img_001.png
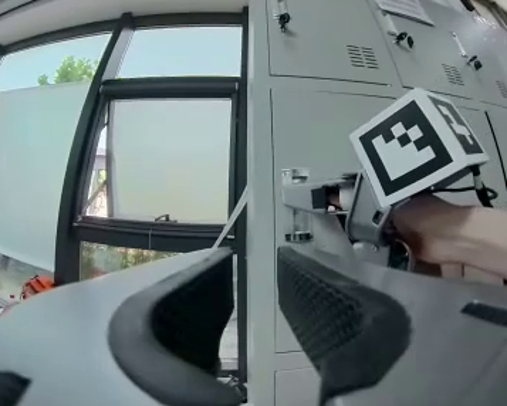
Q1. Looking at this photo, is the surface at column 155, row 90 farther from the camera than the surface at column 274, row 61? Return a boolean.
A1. true

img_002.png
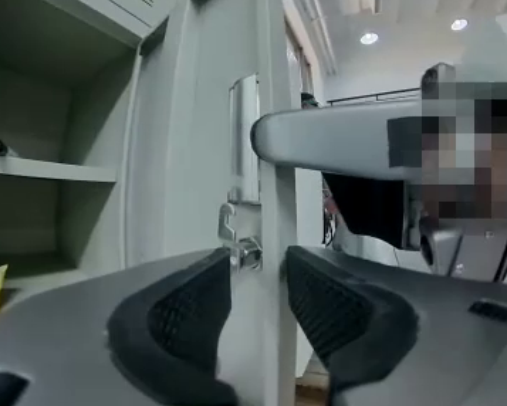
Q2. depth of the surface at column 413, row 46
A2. From the viewpoint of this photo, the surface at column 413, row 46 is 393.8cm away.

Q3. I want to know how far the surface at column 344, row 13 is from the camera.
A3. As far as I can tell, the surface at column 344, row 13 is 350.3cm from the camera.

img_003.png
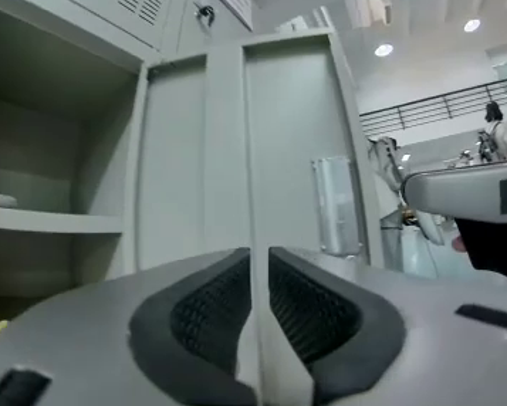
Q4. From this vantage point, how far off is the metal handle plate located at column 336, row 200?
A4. As far as I can tell, the metal handle plate located at column 336, row 200 is 18.5cm from the camera.

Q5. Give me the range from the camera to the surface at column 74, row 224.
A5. The camera is separated from the surface at column 74, row 224 by 18.4cm.

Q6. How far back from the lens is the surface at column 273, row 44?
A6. The picture puts the surface at column 273, row 44 at a depth of 20.0cm.

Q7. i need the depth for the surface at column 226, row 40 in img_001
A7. Looking through the camera, the surface at column 226, row 40 in img_001 is about 116.3cm away.

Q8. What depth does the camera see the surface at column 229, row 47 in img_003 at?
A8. The surface at column 229, row 47 in img_003 appears at a camera distance of 20.6cm.

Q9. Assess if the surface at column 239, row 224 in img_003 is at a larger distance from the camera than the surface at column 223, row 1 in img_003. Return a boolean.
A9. false

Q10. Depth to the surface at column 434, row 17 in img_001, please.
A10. From where the picture was taken, the surface at column 434, row 17 in img_001 is about 38.1cm away.

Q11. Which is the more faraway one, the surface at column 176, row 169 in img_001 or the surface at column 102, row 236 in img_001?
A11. In terms of distance to the camera, between the surface at column 176, row 169 in img_001 and the surface at column 102, row 236 in img_001 the larger belongs to the surface at column 176, row 169 in img_001.

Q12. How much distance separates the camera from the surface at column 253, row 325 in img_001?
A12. The range from the camera to the surface at column 253, row 325 in img_001 is 29.8cm.

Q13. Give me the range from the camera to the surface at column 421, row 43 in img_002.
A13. Seen from the camera, the surface at column 421, row 43 in img_002 lies at a depth of 380.1cm.

